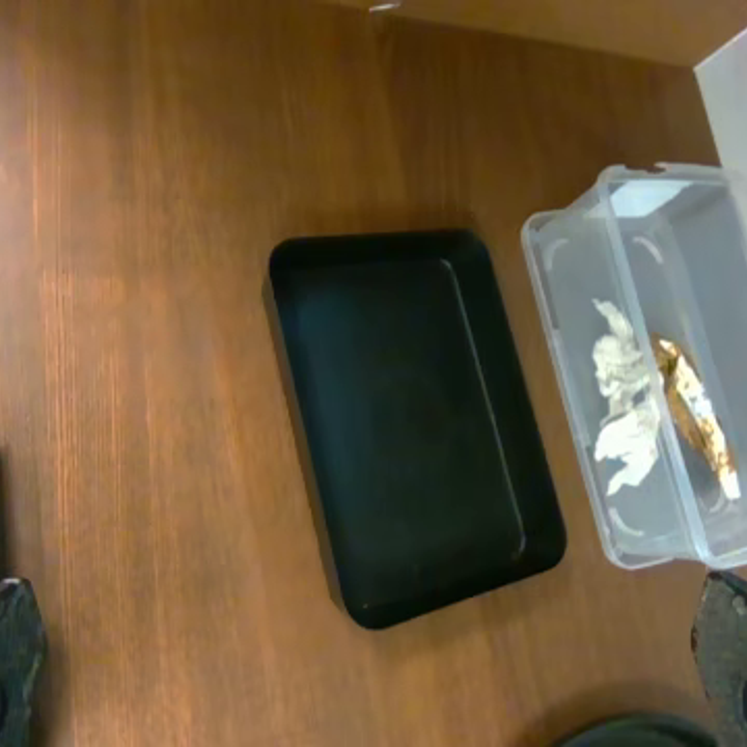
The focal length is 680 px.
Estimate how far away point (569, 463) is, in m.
0.578
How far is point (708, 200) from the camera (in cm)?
62.8
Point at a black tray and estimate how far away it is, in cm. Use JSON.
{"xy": [418, 434], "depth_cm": 52.5}
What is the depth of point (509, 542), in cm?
53.5
